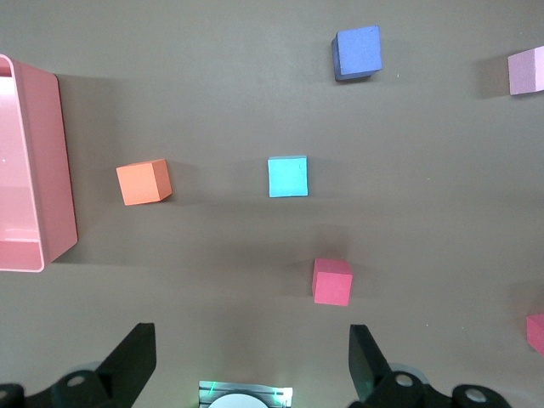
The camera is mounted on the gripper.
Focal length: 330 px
How far does the surface at (393, 187) lie from the point of view of this shot in millimetres? 569 millimeters
Could you estimate how far the surface at (19, 313) is from the camera in millimetres? 670 millimeters
Can you see whether the surface at (451, 21) or the surface at (184, 250) is farther from the camera? the surface at (184, 250)
Work out how far the surface at (134, 18) is from the camera's viewpoint. I need it in millimetres. 518 millimeters
Is the separation between the surface at (340, 112) and the camera under 200 millimeters? no
Give the depth of the surface at (495, 207) relative to the camera. I need it in millimetres. 569 millimeters
